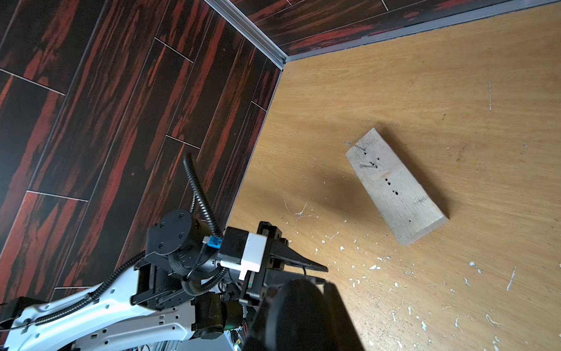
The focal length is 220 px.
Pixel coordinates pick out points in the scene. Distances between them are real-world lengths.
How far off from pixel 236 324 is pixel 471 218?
56.6 centimetres

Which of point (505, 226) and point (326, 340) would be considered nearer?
point (326, 340)

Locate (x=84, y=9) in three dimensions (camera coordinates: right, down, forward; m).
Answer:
(-0.469, -0.373, 0.555)

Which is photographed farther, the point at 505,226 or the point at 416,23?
the point at 416,23

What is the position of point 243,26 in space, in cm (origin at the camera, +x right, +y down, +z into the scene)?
(-12.4, -47.5, 75.7)

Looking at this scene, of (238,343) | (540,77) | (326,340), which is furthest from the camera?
(238,343)

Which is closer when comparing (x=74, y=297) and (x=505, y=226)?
(x=505, y=226)

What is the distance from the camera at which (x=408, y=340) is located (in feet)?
1.118

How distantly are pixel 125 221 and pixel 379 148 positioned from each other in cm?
73.8

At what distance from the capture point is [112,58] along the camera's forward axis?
1.973 ft

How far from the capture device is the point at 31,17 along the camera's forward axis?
20.24 inches

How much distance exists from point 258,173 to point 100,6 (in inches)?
22.29

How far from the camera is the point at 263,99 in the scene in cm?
88.1

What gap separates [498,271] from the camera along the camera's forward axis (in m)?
0.286

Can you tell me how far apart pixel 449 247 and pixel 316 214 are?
0.270 metres

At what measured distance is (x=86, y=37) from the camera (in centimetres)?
56.8

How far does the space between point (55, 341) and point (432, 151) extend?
66.2cm

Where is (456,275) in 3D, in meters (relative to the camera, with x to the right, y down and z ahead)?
(0.263, 0.138, 0.317)

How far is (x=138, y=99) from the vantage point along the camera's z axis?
65.2 cm

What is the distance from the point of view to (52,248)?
2.030 ft

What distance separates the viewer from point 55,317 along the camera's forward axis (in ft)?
1.129

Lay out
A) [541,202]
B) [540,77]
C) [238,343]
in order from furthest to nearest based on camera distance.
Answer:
[238,343] > [540,77] > [541,202]

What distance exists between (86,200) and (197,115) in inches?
14.68
